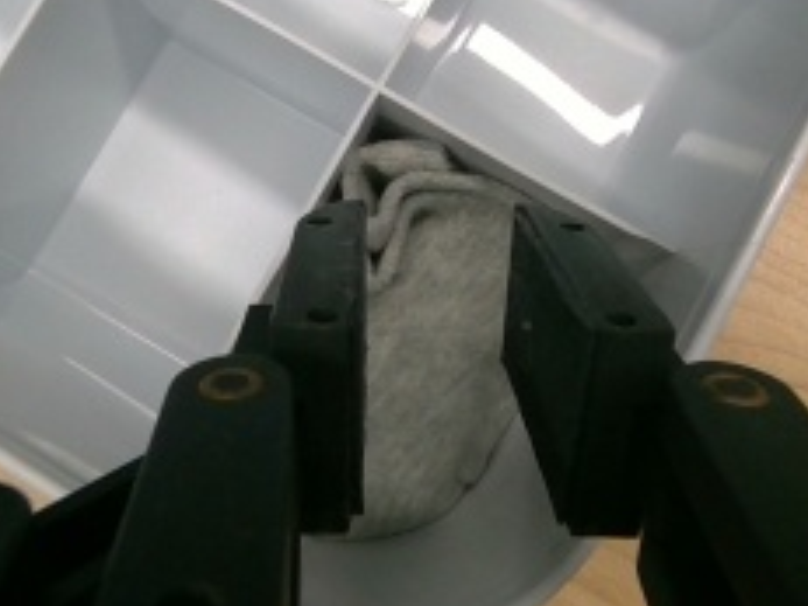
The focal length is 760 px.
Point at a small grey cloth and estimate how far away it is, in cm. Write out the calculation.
Pixel: (442, 408)
Opposite edges: (430, 144), (438, 515)
Apparent span = sqrt((438 - 430)**2 + (515 - 144)**2) = 371 px
Physical span ~ 7.0 cm
Depth = focal length * physical span / apparent span = 760 * 7.0 / 371 = 14.3 cm
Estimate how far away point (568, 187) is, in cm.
18.5
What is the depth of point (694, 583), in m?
0.067
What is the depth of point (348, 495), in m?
0.082
